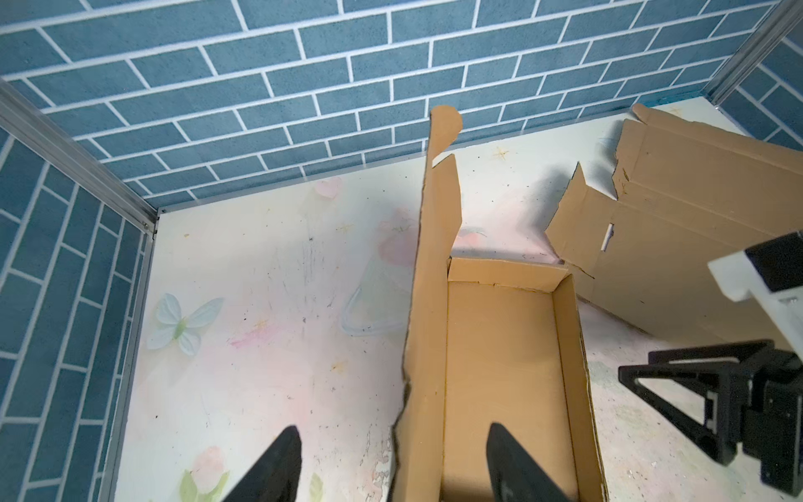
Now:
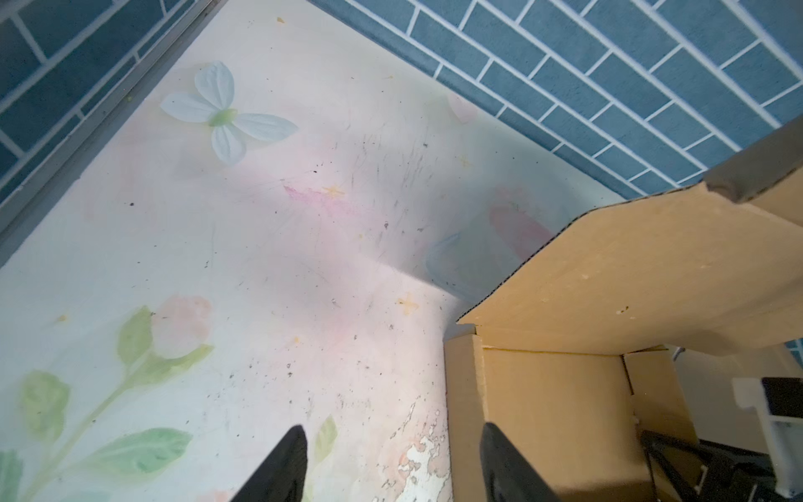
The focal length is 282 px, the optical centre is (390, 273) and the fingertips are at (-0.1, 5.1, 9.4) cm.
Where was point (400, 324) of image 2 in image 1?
[339, 382]
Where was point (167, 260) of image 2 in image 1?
[186, 436]
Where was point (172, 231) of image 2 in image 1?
[182, 417]
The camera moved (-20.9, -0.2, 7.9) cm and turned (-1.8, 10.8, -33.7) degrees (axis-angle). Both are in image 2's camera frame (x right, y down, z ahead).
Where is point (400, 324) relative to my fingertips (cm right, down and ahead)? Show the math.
Same point in image 1: (339, 382)
Lens distortion: small
With the camera's turn undone = (339, 382) rotated by (1.8, -10.8, 33.7) degrees = (231, 315)
Shift in x = 231 − 400 = -169 px
Pixels from centre = 231 − 390 = -159 px
Depth = (focal length × move right − pixels from centre × move ahead) / shift = (282 × (-20.9) − (-159) × 7.9) / (-169) = (-5893.8 − (-1256.1)) / (-169) = -4637.7 / (-169) = 27.4 cm
Right of the camera ≈ 1.0 cm
Down from the camera ≈ 4.6 cm
From the fingertips = (right, down, depth) − fingertips = (1.0, 4.6, 27.4) − (-0.1, 5.1, 9.4) = (1.1, -0.5, 18.0) cm
Between the fingers? no
